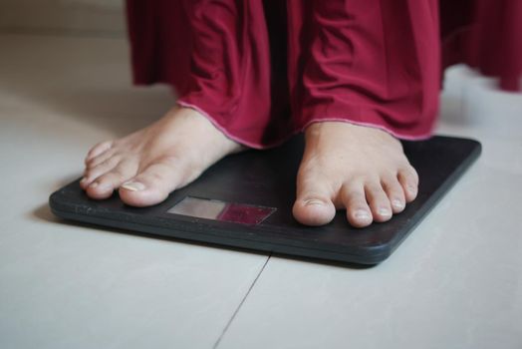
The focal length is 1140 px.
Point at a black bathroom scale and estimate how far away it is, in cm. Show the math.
Pixel: (267, 204)
Opposite edges: (55, 213), (479, 154)
Size in pixels = sqrt((479 - 55)^2 + (213 - 154)^2) = 428 px
Actual size: about 34.2 cm
Distance = focal length * actual size / size in pixels = 1140 * 34.2 / 428 = 91.1 cm
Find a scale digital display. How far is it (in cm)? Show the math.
Pixel: (221, 210)
Opposite edges: (168, 209), (274, 211)
Size in pixels = sqrt((274 - 168)^2 + (211 - 209)^2) = 106 px
Actual size: about 8.4 cm
Distance = focal length * actual size / size in pixels = 1140 * 8.4 / 106 = 90.3 cm
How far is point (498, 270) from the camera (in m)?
0.845
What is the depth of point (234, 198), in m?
0.935
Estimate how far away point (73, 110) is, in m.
1.294
